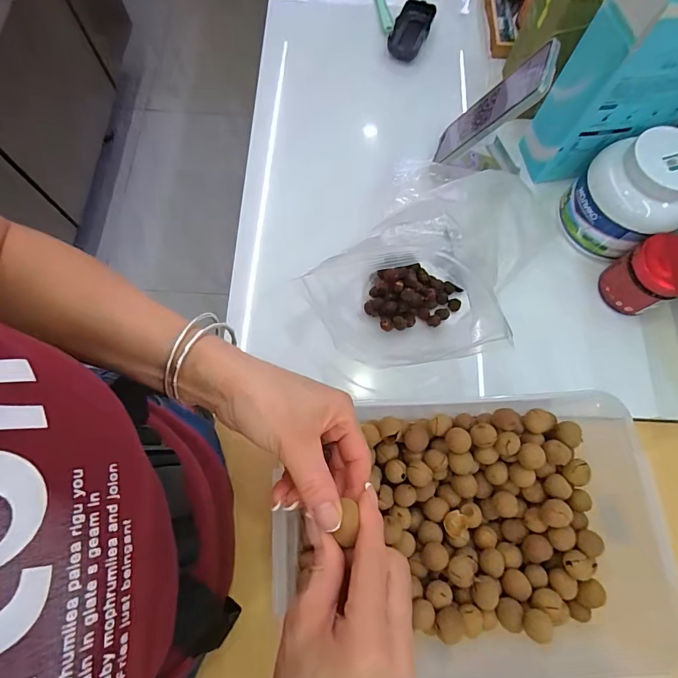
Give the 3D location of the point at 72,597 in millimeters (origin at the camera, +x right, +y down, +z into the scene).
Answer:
(-103, 99, 152)

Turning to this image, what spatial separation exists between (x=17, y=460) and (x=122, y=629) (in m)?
0.086

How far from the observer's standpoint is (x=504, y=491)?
15.54 inches

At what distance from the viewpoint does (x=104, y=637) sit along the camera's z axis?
160mm

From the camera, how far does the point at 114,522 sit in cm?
17.4

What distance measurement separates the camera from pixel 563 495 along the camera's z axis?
376 mm

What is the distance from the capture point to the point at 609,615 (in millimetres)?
402

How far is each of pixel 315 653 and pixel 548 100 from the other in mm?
608

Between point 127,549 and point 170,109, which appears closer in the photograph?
point 127,549

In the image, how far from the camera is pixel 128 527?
0.593ft

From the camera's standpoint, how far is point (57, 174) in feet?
4.838

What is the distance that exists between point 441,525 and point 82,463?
1.106 feet

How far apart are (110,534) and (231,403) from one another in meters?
0.093

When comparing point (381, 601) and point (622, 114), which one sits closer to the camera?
point (381, 601)

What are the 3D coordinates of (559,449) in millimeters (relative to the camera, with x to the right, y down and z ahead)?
(211, 106, 380)

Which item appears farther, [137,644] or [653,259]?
[653,259]

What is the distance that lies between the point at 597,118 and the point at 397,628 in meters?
0.541

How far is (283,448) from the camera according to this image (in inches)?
9.20

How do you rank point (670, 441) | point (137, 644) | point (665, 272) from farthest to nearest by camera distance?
point (670, 441) → point (665, 272) → point (137, 644)

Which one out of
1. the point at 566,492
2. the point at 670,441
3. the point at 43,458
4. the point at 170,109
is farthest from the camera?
the point at 170,109

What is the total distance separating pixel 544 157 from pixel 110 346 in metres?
0.542

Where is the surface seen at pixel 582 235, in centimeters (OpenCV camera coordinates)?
(30.9, -13.1, 50.3)

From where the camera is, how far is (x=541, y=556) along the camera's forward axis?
0.369m
